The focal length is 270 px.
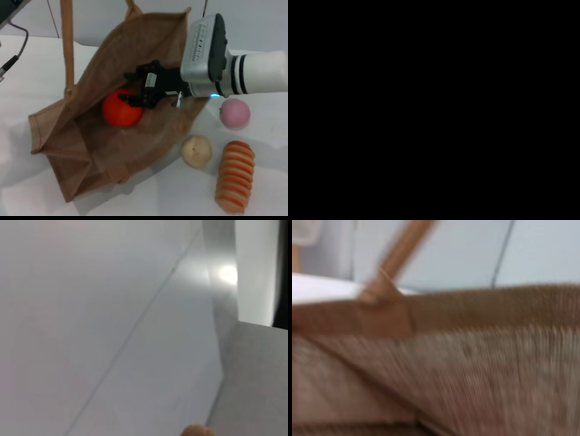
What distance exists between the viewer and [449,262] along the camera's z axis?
2.139ft

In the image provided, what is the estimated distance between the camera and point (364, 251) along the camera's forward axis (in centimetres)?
65.3

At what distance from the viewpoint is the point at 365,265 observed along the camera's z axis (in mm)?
668
